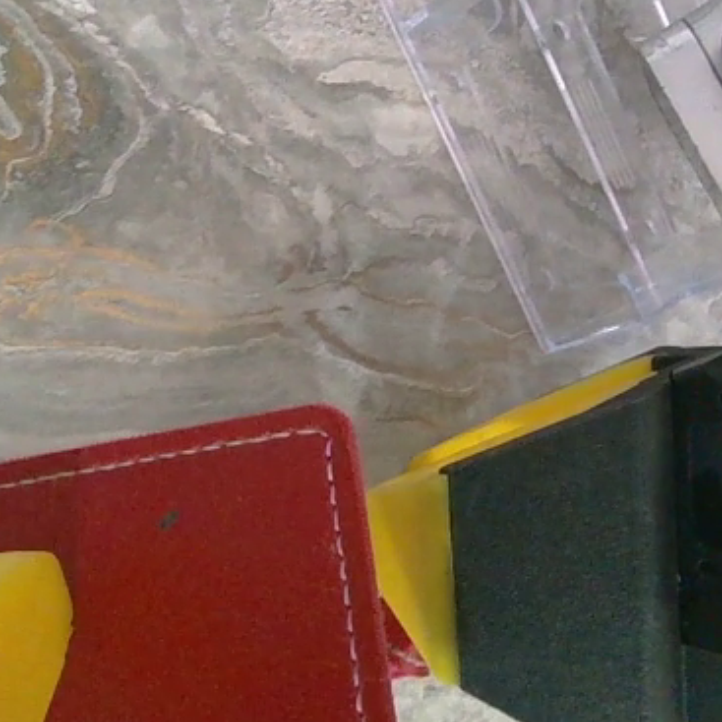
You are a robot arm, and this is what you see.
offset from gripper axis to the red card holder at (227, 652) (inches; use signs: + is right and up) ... [-1.2, -0.5]
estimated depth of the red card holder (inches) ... 4.0
